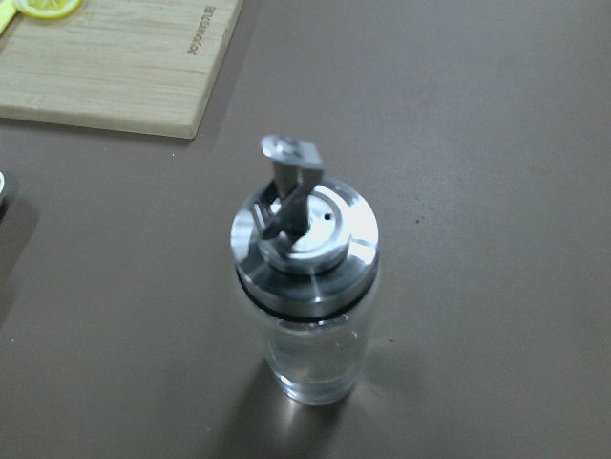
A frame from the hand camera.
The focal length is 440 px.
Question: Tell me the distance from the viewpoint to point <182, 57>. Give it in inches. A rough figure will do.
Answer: 16 inches.

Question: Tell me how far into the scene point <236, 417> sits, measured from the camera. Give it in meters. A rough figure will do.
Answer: 0.28 meters.

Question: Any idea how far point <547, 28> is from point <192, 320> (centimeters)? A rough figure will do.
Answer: 44 centimeters.

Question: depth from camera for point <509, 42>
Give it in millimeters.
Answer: 434 millimeters.

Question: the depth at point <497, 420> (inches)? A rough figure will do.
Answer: 11 inches.

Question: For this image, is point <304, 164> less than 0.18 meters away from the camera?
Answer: Yes.

